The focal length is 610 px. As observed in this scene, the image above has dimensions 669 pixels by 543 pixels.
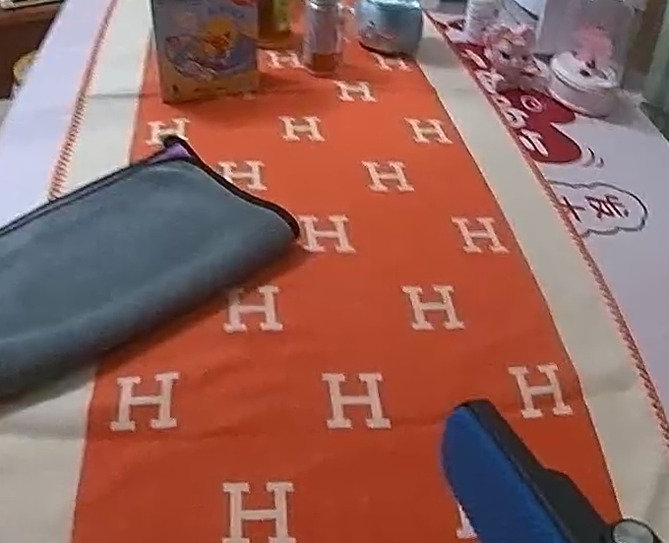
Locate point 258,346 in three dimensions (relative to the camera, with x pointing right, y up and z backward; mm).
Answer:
(-58, -58, -462)

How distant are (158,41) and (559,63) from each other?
537mm

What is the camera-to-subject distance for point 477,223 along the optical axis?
0.588m

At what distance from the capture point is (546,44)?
82.9 cm

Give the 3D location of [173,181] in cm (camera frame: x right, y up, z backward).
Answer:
(-15.6, 8.8, -57.3)

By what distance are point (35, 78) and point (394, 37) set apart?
50.8cm

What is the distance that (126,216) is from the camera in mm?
533

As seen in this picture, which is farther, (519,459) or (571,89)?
(571,89)

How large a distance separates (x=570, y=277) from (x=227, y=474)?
359mm

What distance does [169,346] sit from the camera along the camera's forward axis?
450 millimetres

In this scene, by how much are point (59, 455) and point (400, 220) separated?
14.51 inches

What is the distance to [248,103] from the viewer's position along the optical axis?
27.78 inches

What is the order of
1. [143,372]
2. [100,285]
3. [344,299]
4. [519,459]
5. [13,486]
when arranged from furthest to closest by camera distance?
[344,299] > [100,285] > [143,372] > [13,486] > [519,459]

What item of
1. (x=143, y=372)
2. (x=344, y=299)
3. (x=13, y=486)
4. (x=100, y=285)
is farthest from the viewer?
(x=344, y=299)

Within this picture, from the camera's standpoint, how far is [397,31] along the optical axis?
0.806 meters

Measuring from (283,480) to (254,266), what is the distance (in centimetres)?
19.1

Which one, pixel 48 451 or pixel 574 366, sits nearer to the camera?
pixel 48 451

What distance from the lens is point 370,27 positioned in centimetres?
80.8

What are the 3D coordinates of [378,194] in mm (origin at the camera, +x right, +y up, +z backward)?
(45, 76, -606)

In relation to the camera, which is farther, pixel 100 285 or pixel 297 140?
pixel 297 140

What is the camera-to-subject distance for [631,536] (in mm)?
79

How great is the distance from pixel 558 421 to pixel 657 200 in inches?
14.31

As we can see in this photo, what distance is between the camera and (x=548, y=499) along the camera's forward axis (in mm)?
89
